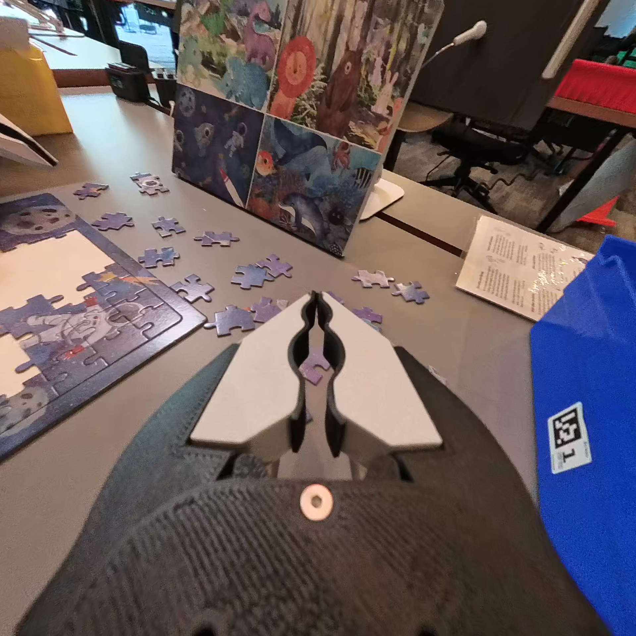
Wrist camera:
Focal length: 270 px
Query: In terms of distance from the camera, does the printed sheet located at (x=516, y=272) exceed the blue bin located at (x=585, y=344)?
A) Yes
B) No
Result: A)
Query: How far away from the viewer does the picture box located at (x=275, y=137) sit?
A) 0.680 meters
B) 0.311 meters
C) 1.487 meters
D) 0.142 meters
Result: B)
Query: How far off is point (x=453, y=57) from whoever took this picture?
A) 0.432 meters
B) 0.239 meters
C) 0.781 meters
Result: B)
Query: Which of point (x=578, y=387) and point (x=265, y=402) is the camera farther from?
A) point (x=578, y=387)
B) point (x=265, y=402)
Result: A)
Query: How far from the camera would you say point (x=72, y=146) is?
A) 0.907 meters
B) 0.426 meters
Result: B)
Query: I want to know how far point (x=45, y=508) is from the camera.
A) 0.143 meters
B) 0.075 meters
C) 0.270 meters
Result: A)
